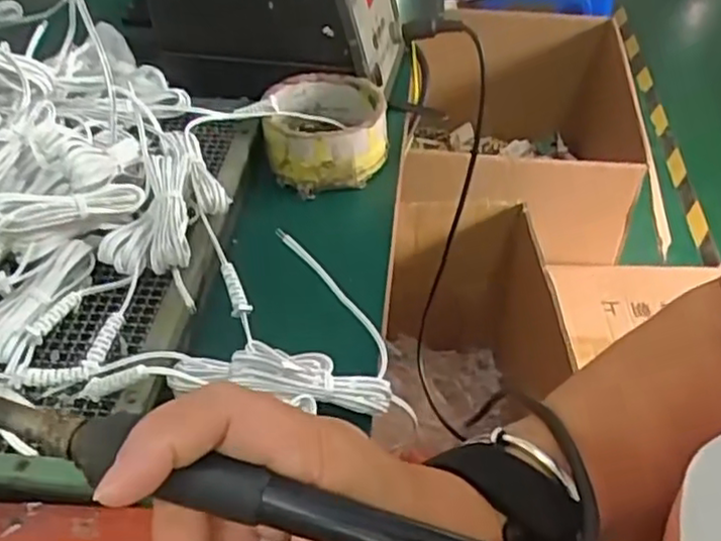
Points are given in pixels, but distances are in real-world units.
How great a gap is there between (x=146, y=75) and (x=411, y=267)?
0.547 meters

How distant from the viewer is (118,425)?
0.666 feet

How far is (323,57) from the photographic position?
1.611 feet

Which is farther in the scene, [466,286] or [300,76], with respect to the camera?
[466,286]

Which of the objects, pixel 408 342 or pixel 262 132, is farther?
pixel 408 342

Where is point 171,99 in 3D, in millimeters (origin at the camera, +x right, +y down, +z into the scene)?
(-124, -112, 465)

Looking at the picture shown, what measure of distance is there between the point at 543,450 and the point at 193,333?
0.575ft

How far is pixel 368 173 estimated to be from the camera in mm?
470

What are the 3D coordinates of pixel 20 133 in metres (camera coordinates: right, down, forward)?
(-0.172, -0.069, 0.360)

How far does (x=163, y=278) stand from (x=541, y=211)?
3.048 feet

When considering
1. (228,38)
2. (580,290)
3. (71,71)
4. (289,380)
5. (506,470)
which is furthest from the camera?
(580,290)

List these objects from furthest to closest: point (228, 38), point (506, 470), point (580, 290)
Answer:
point (580, 290) > point (228, 38) > point (506, 470)

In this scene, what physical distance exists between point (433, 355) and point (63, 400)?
30.66 inches

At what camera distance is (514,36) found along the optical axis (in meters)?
1.473

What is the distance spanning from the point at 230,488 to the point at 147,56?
1.362 ft

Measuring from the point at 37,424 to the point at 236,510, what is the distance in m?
0.063

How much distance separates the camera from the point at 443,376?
1.019 metres

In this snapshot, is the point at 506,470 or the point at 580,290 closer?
the point at 506,470

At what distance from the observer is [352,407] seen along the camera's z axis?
32.7cm

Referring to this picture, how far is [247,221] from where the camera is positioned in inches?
17.14

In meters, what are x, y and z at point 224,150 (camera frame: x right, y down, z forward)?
(-0.088, -0.077, 0.458)

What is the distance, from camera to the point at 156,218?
372 millimetres

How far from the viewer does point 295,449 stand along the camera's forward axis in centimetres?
19.8
